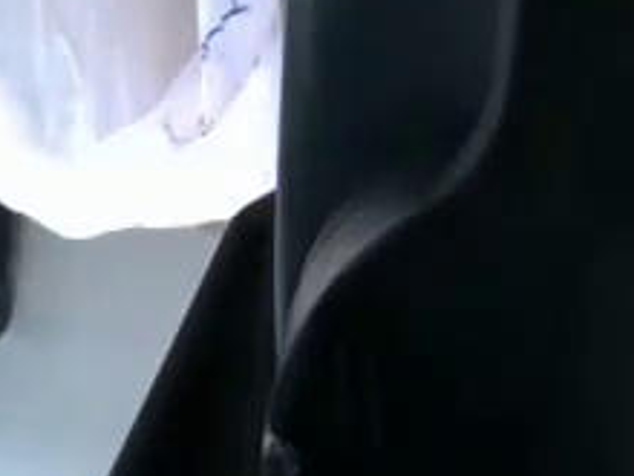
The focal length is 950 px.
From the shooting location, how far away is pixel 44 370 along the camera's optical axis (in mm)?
1952

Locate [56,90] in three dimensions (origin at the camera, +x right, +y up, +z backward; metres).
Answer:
(-0.141, 0.080, -0.523)

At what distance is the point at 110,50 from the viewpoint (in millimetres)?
547

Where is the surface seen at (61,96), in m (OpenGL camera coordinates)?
(-0.139, 0.077, -0.526)

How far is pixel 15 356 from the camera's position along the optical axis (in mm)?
2017

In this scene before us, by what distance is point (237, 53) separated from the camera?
1.359ft

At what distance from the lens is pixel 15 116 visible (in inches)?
19.22

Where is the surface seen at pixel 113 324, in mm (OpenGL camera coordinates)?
(-384, -166, -1814)

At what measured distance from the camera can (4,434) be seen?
2.032 m

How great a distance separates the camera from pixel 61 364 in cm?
190.9

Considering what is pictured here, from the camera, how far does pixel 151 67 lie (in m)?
0.553

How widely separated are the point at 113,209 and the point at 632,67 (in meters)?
0.443

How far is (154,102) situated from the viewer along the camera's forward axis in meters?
0.554
